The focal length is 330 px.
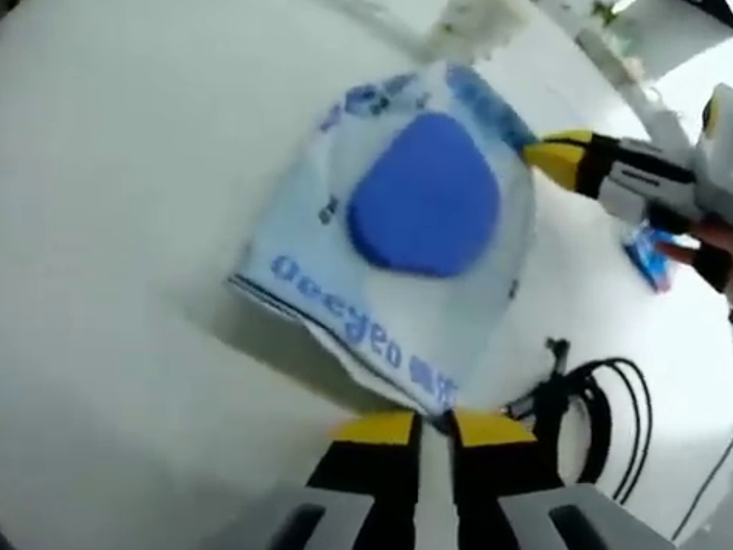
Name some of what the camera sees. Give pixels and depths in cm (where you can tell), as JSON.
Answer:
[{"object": "clear plastic bag", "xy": [418, 201]}, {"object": "white table", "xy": [107, 216]}, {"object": "small blue packet", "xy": [648, 255], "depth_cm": 28.1}, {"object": "coiled black cable", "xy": [597, 418]}]

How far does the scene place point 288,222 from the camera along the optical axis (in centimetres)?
11.7

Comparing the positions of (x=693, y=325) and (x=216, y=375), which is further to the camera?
(x=693, y=325)

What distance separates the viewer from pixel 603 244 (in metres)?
0.25

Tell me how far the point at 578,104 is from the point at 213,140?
48.0 cm

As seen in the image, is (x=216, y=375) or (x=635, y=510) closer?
(x=216, y=375)

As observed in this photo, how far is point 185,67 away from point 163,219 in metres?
0.09

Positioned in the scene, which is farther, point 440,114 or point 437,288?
point 440,114

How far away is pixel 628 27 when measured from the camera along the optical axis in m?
2.77

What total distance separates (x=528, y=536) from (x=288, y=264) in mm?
99

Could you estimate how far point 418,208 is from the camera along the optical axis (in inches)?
5.75

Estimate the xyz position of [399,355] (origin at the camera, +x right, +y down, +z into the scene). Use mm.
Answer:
(12, 30, 119)

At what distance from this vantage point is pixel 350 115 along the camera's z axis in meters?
0.15

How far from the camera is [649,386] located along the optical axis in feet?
0.74

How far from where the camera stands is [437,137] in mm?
168

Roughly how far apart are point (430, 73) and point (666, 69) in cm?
465.7

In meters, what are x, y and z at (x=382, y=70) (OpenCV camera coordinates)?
(0.005, -0.132, 0.185)

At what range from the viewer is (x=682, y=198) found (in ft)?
0.39
